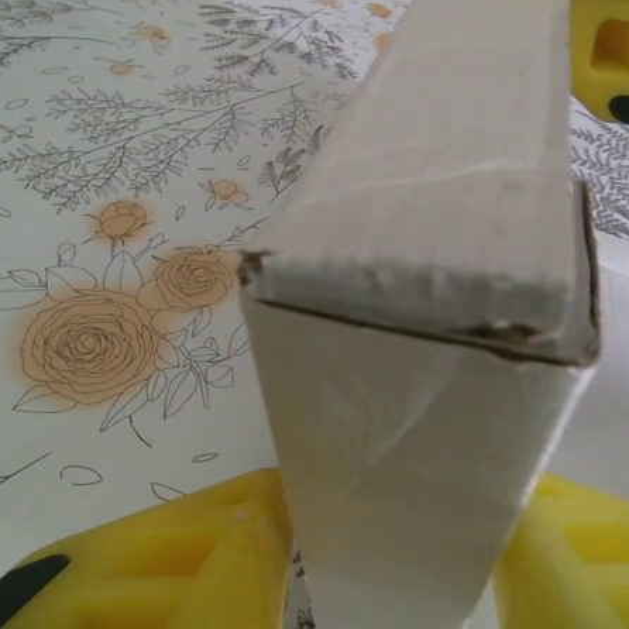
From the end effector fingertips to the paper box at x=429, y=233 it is 6.2 centimetres.
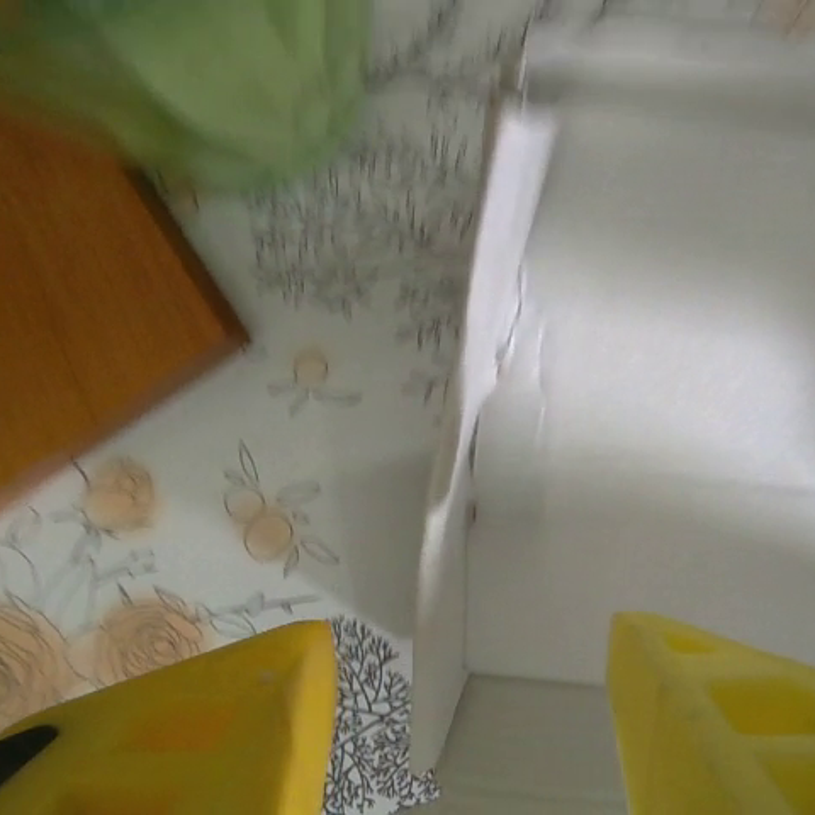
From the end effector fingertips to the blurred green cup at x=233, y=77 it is 9.0 centimetres.
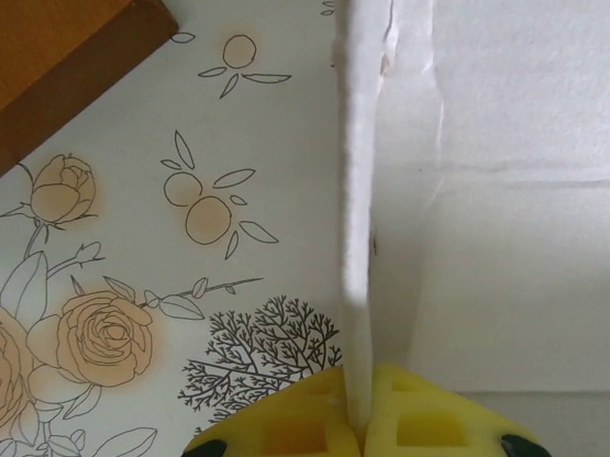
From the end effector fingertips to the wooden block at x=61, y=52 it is 9.6 centimetres.
